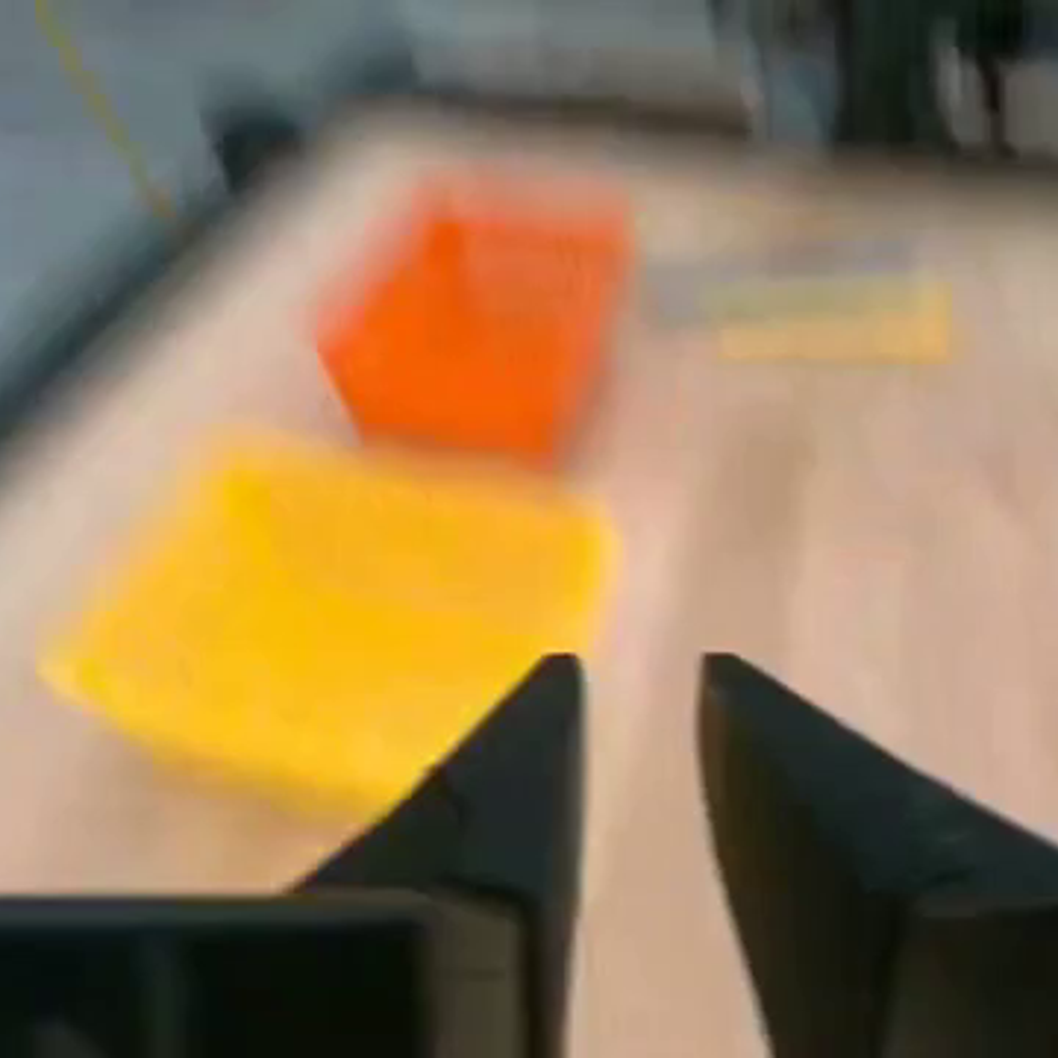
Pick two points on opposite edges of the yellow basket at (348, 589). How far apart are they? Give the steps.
Actual span ≈ 12.2 cm
Opposite edges: (271, 790), (377, 462)
Apparent span = sqrt((377 - 271)^2 + (790 - 462)^2) = 345 px
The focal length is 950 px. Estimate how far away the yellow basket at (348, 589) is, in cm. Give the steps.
Distance from the camera = focal length * actual span / apparent span = 950 * 12.2 / 345 = 33.6 cm
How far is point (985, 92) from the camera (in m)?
0.651
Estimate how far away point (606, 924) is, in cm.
28.5
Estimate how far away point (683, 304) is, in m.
0.515
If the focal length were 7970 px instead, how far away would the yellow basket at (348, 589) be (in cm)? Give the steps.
Distance from the camera = focal length * actual span / apparent span = 7970 * 12.2 / 345 = 281.8 cm
